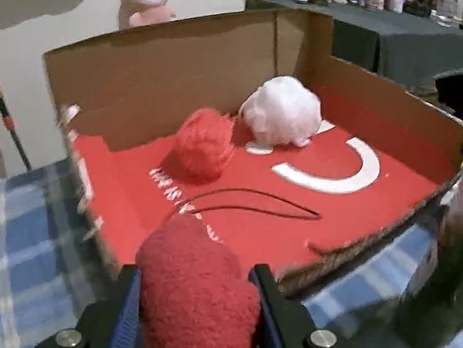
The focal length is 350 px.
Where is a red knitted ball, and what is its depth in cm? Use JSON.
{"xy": [204, 145], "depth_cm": 32.4}
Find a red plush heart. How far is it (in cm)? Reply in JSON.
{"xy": [196, 316], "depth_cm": 9.3}
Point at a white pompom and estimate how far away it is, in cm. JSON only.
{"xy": [281, 117], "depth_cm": 35.5}
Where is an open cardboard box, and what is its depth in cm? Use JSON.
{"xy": [389, 87], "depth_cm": 34.9}
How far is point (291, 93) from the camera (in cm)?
36.2
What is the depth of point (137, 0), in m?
1.019
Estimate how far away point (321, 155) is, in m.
0.365
